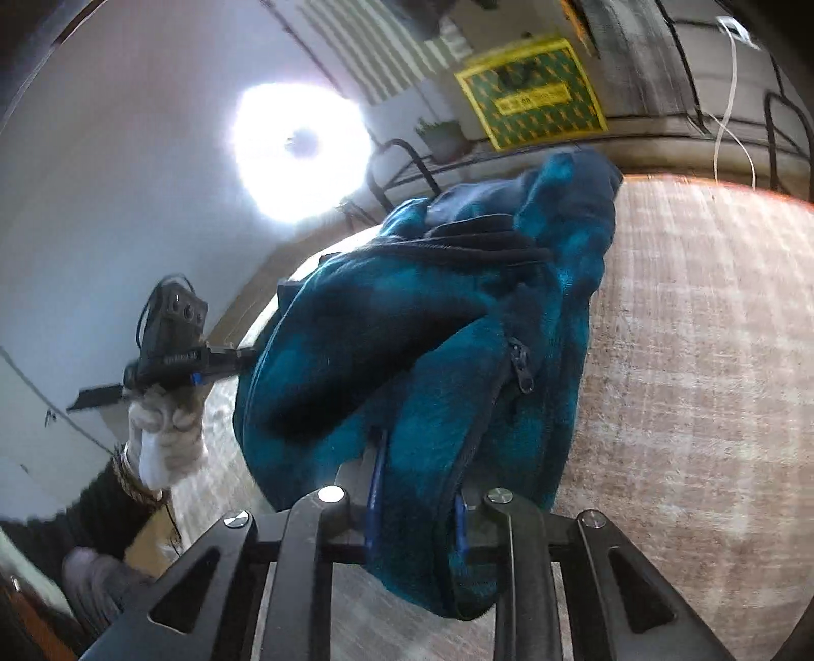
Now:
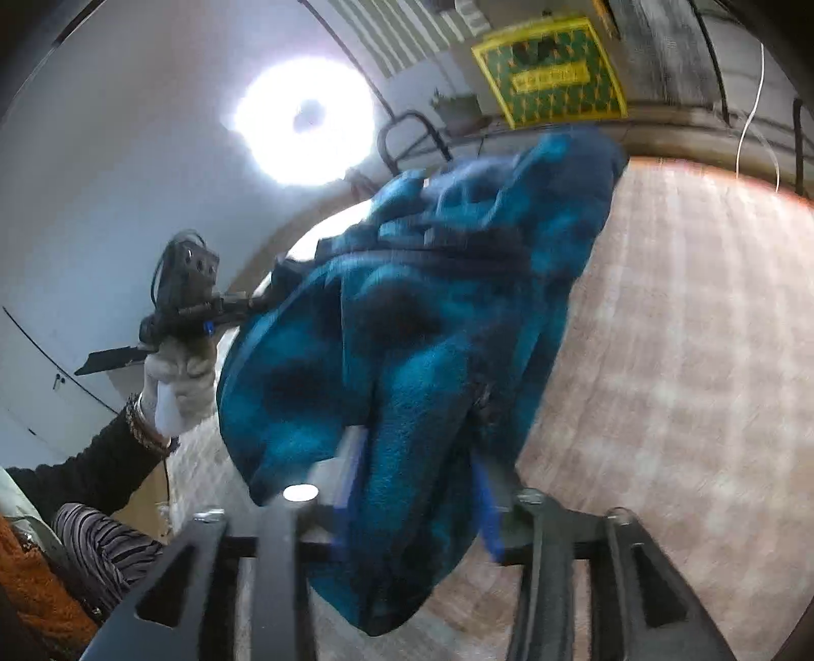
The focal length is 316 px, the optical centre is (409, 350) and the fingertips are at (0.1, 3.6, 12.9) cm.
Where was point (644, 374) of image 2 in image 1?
[666, 369]
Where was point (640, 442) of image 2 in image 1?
[673, 428]
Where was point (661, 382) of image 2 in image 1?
[681, 373]
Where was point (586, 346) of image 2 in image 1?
[612, 352]
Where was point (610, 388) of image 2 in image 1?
[639, 384]
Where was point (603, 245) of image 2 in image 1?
[613, 260]
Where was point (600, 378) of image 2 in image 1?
[629, 378]
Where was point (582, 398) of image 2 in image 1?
[617, 396]
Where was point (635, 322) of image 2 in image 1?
[651, 325]
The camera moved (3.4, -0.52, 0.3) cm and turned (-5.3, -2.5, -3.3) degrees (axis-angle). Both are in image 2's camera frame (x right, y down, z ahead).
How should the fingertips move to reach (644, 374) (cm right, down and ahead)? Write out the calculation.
Match in image 1: (666, 369)
Lens distortion: too large to triangulate
Depth ≈ 12.9 cm
Right of the camera ≈ 12.1 cm
Down from the camera ≈ 1.3 cm
From the fingertips = (right, down, depth) − fingertips = (12.1, 1.3, 12.9) − (0.1, 3.6, 12.9) = (12.0, -2.3, 0.0) cm
If I closed now, would that point be between the fingertips? no
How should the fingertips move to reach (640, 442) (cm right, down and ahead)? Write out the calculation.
Match in image 1: (673, 428)
Lens distortion: too large to triangulate
Depth ≈ 11.3 cm
Right of the camera ≈ 10.8 cm
Down from the camera ≈ 4.3 cm
From the fingertips = (right, down, depth) − fingertips = (10.8, 4.3, 11.3) − (0.1, 3.6, 12.9) = (10.7, 0.7, -1.6) cm
If I closed now, would that point be between the fingertips? no
